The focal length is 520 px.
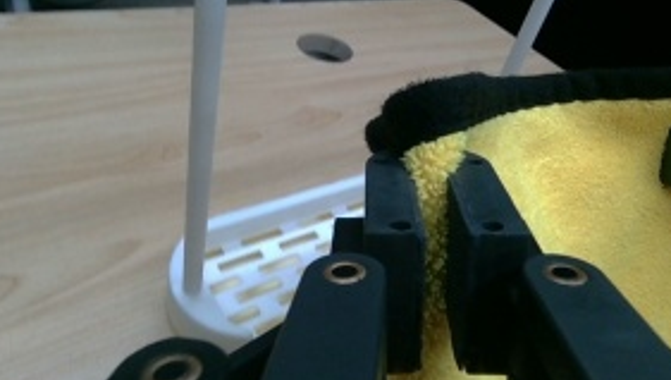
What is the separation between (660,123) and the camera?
16.0 centimetres

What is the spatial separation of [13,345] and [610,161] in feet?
0.747

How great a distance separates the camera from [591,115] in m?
0.151

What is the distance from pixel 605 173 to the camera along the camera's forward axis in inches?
6.15

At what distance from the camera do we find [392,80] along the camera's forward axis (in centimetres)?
43.2

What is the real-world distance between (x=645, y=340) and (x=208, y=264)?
0.209m

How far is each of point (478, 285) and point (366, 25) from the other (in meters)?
0.464

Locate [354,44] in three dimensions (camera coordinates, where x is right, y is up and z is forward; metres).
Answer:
(0.018, 0.133, 0.467)

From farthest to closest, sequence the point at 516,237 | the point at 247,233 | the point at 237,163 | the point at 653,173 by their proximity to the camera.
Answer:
the point at 237,163 → the point at 247,233 → the point at 653,173 → the point at 516,237

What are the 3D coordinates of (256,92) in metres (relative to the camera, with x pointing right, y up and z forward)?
(-0.056, 0.071, 0.376)

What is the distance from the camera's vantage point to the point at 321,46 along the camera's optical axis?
450 mm

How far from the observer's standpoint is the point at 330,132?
0.358 metres

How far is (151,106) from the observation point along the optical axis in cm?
33.8

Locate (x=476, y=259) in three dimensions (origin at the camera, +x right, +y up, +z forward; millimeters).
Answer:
(21, -10, 75)

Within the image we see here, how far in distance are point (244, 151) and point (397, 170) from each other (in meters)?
0.239

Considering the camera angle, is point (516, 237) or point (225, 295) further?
point (225, 295)

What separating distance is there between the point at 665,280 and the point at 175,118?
27.9 cm

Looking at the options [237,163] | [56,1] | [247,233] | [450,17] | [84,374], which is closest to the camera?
[84,374]

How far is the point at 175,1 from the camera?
1793 mm

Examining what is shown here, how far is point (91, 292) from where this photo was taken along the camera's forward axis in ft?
0.771

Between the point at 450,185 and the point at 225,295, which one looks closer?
the point at 450,185

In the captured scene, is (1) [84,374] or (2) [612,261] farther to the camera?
(1) [84,374]

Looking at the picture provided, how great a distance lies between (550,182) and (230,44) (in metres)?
0.333
